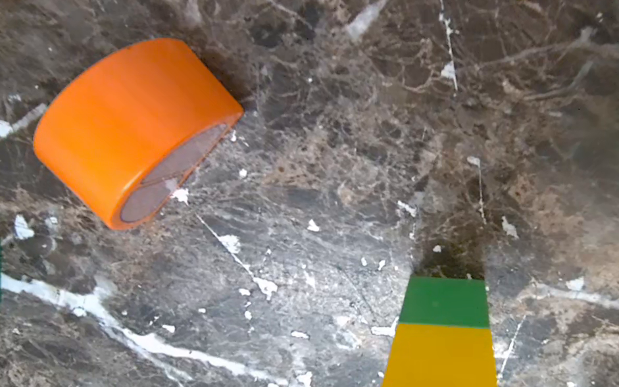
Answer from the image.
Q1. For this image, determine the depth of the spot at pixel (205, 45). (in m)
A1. 0.185 meters

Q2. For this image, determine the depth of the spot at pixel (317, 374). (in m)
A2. 0.203 meters

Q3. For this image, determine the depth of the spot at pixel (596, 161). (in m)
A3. 0.146 meters

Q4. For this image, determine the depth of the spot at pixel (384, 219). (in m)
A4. 0.177 meters

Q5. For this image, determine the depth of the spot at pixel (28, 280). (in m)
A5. 0.236 meters

